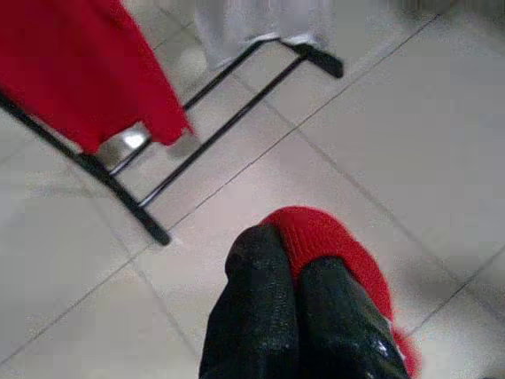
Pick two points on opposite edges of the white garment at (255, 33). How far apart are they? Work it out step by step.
True size ≈ 35.5 cm
Edges: (199, 33), (330, 33)
Apparent size = 330 - 199 = 131 px
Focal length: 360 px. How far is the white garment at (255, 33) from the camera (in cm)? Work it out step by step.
Distance from the camera = focal length × true size / apparent size = 360 × 35.5 / 131 = 97.6 cm
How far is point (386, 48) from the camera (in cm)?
99.7
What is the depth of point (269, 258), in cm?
7.0
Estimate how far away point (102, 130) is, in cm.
74.9
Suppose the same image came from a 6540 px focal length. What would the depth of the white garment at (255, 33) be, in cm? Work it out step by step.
Distance from the camera = focal length × true size / apparent size = 6540 × 35.5 / 131 = 1772.3 cm
